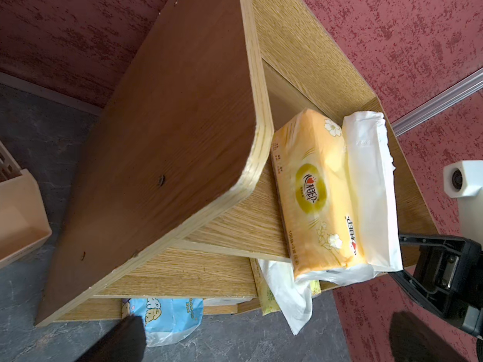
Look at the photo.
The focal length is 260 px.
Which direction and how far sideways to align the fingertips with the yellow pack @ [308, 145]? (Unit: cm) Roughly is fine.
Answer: right by 3 centimeters
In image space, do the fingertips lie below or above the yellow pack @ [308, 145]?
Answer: below
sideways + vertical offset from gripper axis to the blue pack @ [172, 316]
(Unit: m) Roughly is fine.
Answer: left by 0.14 meters, down by 0.25 meters
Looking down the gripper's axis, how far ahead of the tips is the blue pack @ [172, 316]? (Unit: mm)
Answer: 189 millimeters
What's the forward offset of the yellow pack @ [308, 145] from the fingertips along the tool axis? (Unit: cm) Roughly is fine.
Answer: 14 centimeters
